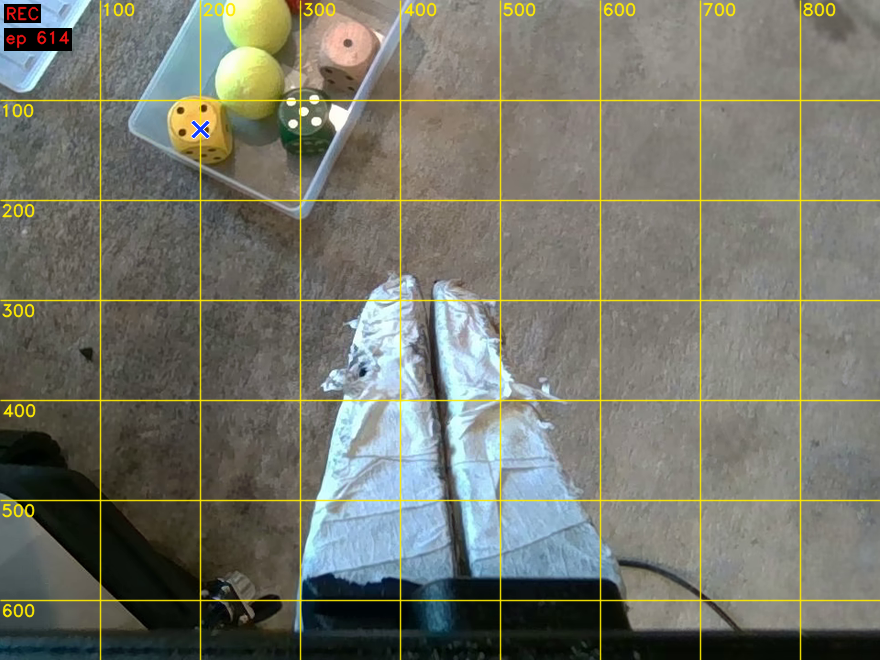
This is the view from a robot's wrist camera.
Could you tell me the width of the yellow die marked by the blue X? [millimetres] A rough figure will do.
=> 57 mm
